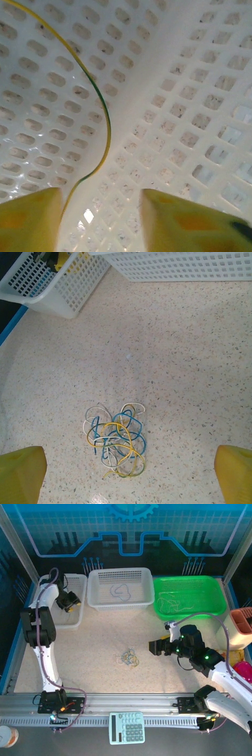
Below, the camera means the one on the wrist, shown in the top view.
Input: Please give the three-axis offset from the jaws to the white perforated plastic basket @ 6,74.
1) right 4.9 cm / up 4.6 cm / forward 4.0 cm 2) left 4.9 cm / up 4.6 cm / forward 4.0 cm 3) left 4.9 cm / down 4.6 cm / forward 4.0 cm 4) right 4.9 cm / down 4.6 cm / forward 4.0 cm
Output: 2
